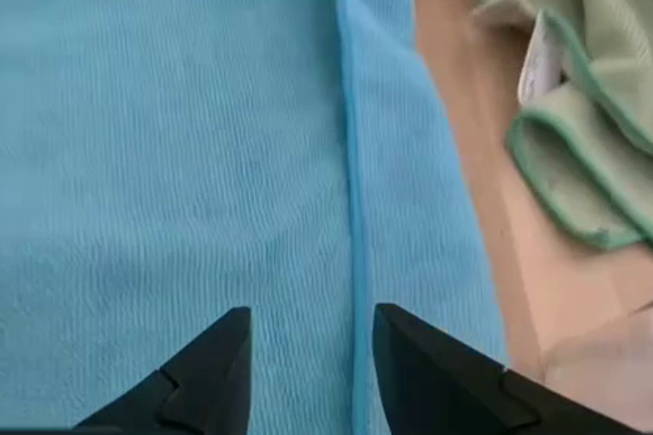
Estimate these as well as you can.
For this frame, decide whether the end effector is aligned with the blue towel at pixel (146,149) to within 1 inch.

No

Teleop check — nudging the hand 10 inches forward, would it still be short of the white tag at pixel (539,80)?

No

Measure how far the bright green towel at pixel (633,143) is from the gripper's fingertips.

9.0 inches

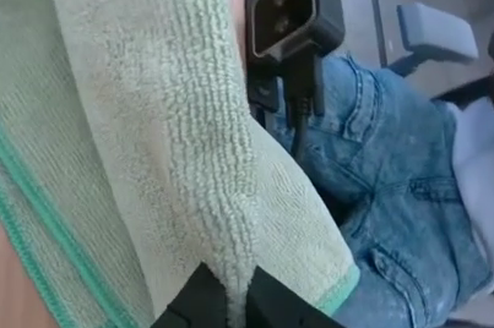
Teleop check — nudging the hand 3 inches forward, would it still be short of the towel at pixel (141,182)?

No

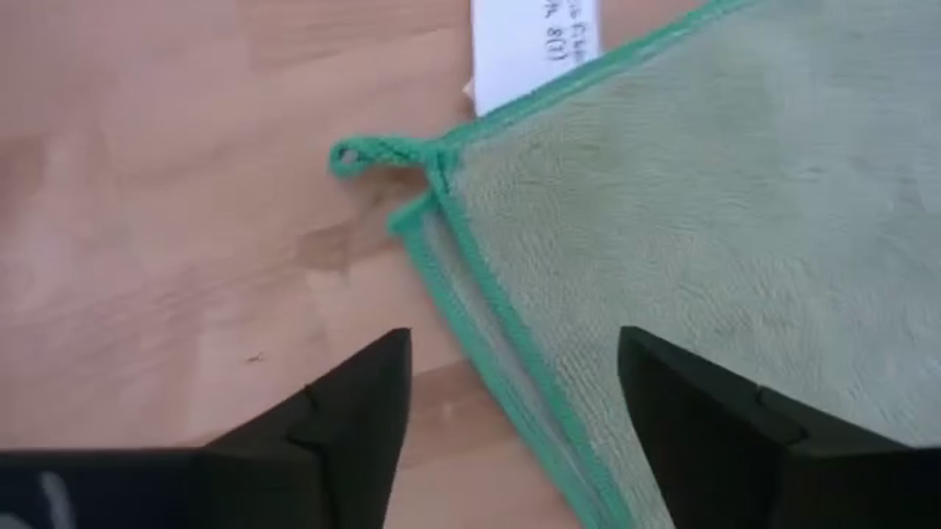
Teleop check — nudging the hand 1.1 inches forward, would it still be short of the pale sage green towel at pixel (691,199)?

Yes

